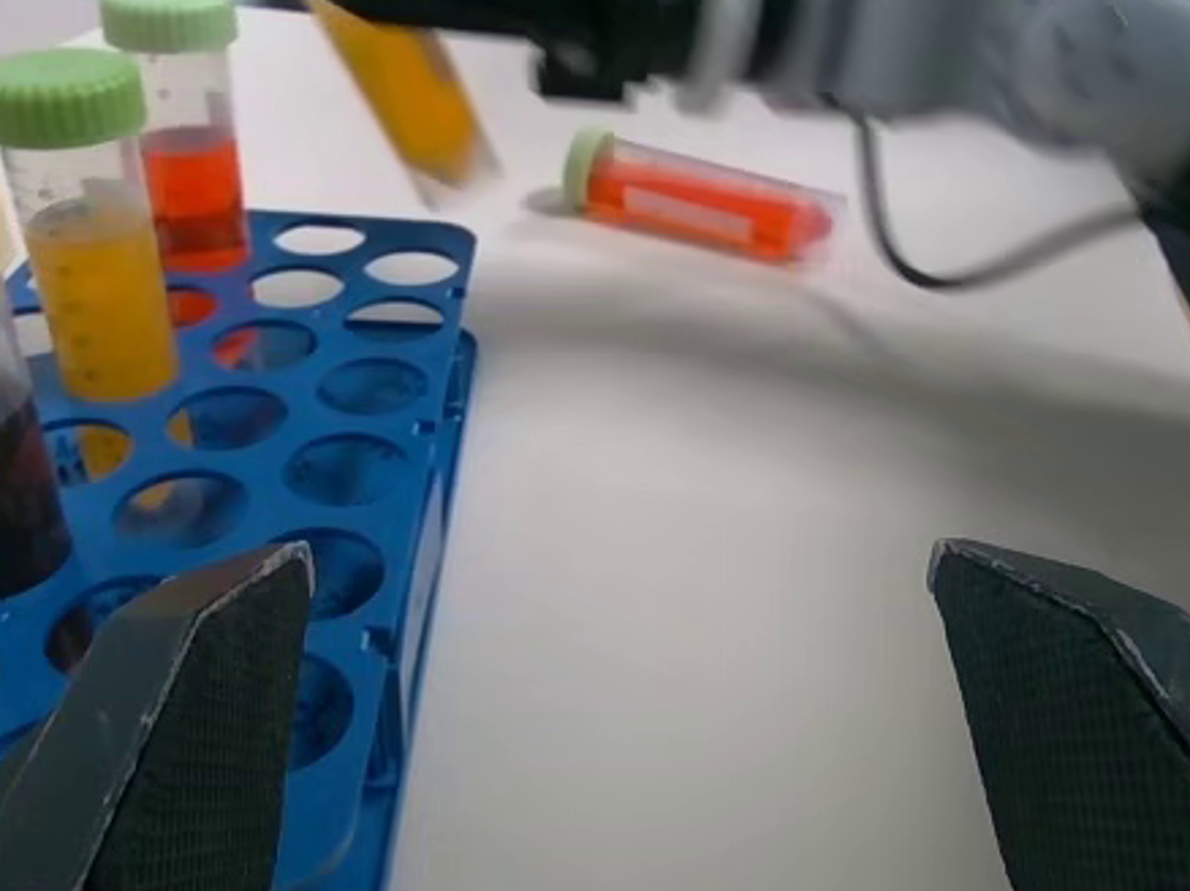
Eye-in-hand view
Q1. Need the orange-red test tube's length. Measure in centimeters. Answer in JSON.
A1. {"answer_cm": 11.0}

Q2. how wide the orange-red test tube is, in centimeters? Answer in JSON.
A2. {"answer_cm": 3.3}

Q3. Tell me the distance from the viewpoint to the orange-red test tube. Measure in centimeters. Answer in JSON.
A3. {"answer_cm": 42.8}

